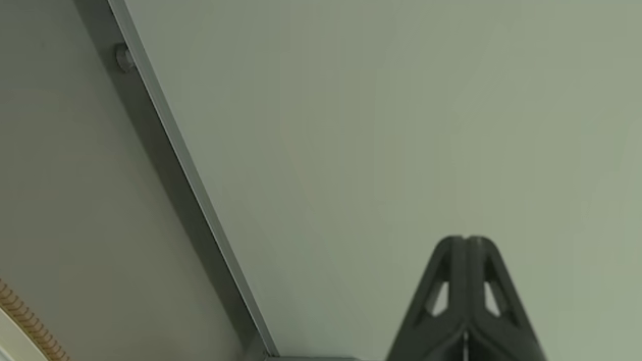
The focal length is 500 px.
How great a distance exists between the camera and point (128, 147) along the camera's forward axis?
0.76m

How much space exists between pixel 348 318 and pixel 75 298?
0.39 meters

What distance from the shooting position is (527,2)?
488 mm

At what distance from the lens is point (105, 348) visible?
27.15 inches

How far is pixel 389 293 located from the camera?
78.0 cm

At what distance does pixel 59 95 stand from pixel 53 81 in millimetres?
17

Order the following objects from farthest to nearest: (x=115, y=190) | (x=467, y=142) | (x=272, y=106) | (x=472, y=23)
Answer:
(x=115, y=190), (x=272, y=106), (x=467, y=142), (x=472, y=23)

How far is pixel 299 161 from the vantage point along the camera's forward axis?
69.0 cm

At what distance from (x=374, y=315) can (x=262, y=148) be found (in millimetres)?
332

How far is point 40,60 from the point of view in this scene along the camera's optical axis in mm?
637

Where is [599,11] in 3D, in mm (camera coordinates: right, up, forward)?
(280, 176, 467)

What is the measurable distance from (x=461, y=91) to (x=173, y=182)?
0.47 metres

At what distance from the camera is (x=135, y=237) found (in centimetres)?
75.3

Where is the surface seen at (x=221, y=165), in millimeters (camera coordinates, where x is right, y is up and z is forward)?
(-126, 19, 730)

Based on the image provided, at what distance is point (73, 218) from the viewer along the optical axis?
66.5 centimetres

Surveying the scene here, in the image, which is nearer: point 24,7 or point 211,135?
point 24,7

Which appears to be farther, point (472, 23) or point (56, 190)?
point (56, 190)

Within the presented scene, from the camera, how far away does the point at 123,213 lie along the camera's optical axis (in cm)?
73.6

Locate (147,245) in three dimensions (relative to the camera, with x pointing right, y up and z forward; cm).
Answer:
(-23.5, -9.2, 77.3)

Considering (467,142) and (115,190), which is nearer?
(467,142)

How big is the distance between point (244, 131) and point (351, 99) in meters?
0.15

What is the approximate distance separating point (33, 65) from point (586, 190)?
648 millimetres

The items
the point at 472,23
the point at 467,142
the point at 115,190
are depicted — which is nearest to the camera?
the point at 472,23
